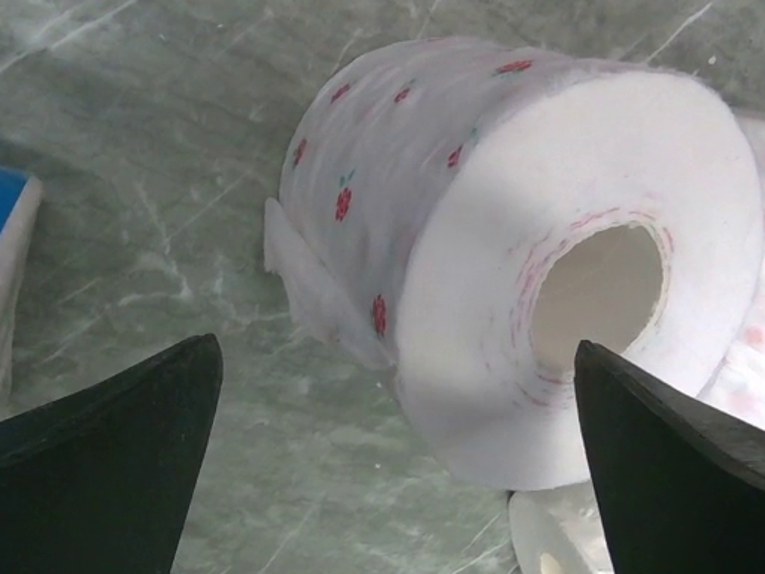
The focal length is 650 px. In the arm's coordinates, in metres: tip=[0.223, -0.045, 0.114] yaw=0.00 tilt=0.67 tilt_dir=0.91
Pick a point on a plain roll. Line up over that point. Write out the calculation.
Plain roll: pixel (556, 527)
Going straight down, the gripper lands at: (395, 352)
Offset right in the picture ≈ 0.104 m
Offset up in the picture ≈ -0.143 m
Picture right, in the arm's axes = (cos(yaw), sin(yaw)) = (cos(0.00), sin(0.00)) = (1.000, 0.000)
Picture up, in the arm's axes = (-sin(yaw), cos(yaw)) = (0.000, 1.000)
Move = offset right × picture right + offset up × picture up = 0.104 × (1.000, 0.000) + (-0.143) × (0.000, 1.000) = (0.104, -0.143) m
Target = tip + move = (0.223, -0.045) + (0.104, -0.143) = (0.327, -0.188) m
Distance to move = √(0.104² + (-0.143)²) = 0.177 m
Lined up before moving (within 0.02 m)? 0.177 ≥ 0.02, so no
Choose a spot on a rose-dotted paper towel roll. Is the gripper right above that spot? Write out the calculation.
Rose-dotted paper towel roll: pixel (513, 213)
Going straight down, the gripper lands at: (395, 352)
Offset right in the picture ≈ 0.024 m
Offset up in the picture ≈ 0.033 m
Picture right, in the arm's axes = (cos(yaw), sin(yaw)) = (cos(0.00), sin(0.00)) = (1.000, 0.000)
Picture up, in the arm's axes = (-sin(yaw), cos(yaw)) = (0.000, 1.000)
Move = offset right × picture right + offset up × picture up = 0.024 × (1.000, 0.000) + 0.033 × (0.000, 1.000) = (0.024, 0.033) m
Target = tip + move = (0.223, -0.045) + (0.024, 0.033) = (0.247, -0.012) m
Distance to move = √(0.024² + 0.033²) = 0.041 m
Lined up (within 0.02 m)? 0.041 ≥ 0.02, so no
